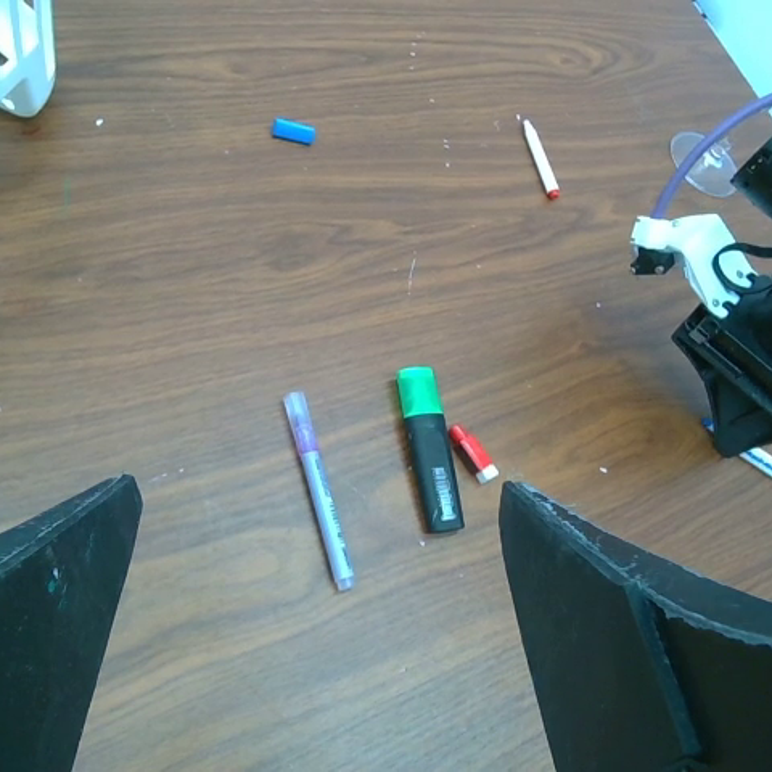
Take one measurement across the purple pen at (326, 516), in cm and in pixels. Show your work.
True span ≈ 11.8 cm
Endpoints: (292, 393), (346, 589)
Apparent span = √((346 - 292)² + (589 - 393)²) = 203 px
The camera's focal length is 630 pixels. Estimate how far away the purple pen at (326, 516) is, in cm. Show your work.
Distance = focal length · true span / apparent span = 630 · 11.8 / 203 = 36.6 cm
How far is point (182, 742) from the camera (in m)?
0.304
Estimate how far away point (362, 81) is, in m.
0.524
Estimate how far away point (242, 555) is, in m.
0.347
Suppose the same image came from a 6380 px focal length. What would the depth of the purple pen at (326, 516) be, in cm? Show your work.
Distance = focal length · true span / apparent span = 6380 · 11.8 / 203 = 370.9 cm
